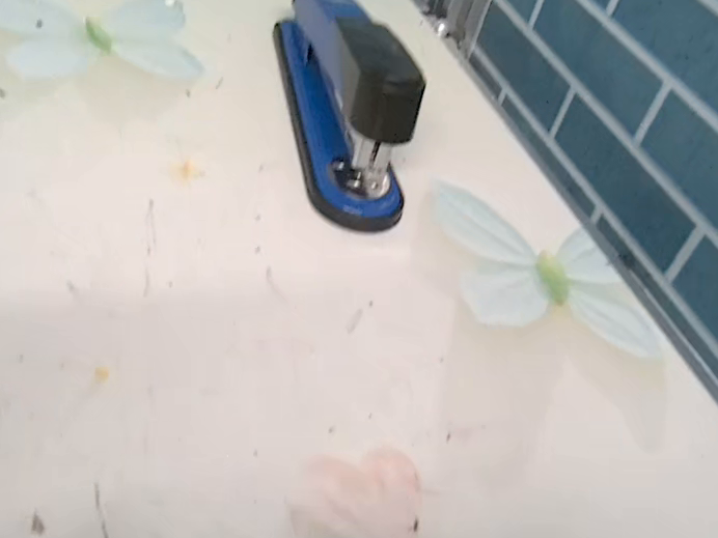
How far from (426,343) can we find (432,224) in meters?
0.066

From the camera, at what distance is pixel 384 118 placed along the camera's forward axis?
268mm

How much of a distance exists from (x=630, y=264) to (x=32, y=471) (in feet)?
1.090

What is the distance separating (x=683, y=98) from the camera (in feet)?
1.202

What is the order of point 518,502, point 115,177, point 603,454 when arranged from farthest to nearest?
point 115,177, point 603,454, point 518,502

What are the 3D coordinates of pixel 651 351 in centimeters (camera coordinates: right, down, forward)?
(11.7, 3.1, 28.8)

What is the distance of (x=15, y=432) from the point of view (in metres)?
0.191

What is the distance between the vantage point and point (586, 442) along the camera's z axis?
24.7cm

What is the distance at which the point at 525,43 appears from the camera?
18.84 inches

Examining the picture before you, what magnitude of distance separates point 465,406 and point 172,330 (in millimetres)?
101

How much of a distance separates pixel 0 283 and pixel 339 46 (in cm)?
15.7

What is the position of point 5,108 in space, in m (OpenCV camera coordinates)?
(-0.145, -0.062, 0.282)

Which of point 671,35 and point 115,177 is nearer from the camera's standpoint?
point 115,177

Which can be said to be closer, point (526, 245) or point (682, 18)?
point (526, 245)

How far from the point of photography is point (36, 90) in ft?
0.973

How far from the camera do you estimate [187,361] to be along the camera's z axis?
223mm

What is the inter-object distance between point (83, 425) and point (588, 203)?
331 millimetres

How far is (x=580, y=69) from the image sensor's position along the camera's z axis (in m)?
0.433

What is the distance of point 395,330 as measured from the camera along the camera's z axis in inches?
10.16

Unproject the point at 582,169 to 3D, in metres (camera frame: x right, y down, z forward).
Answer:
(0.139, -0.058, 0.437)

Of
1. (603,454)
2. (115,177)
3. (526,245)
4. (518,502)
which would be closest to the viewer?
(518,502)

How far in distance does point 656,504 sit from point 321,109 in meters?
0.203
